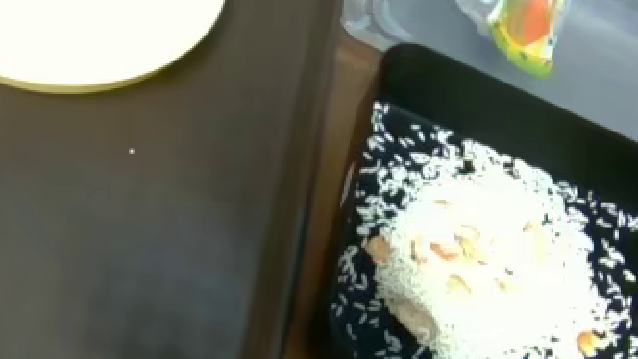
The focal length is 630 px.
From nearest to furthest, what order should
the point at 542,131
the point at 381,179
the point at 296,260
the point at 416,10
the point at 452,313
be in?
1. the point at 296,260
2. the point at 452,313
3. the point at 381,179
4. the point at 542,131
5. the point at 416,10

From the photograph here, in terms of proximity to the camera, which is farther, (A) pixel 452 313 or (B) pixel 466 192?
(B) pixel 466 192

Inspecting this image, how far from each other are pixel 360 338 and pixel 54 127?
180 mm

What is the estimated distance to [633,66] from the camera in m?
0.491

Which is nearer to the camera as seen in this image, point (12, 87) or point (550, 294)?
point (12, 87)

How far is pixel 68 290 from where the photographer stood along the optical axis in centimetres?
25.6

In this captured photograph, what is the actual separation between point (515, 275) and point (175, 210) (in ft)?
0.621

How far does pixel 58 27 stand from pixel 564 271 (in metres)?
0.308

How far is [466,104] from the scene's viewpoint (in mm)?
384

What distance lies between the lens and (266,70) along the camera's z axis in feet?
1.179

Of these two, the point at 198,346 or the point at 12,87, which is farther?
the point at 12,87

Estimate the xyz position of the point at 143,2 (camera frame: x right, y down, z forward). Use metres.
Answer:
(-0.098, -0.098, 0.344)

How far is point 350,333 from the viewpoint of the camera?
30.1cm

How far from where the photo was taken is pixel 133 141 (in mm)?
304

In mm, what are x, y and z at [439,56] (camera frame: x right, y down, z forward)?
(65, -68, 369)

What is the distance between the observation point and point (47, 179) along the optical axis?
277 millimetres

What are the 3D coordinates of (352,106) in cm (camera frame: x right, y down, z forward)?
(1.8, -4.2, 37.5)

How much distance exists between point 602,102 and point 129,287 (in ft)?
1.133

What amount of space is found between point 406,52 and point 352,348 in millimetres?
169

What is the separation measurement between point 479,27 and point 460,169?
0.098 meters

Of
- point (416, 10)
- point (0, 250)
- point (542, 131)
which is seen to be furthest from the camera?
point (416, 10)

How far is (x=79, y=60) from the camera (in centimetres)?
31.2

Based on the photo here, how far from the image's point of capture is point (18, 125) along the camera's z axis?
0.284m
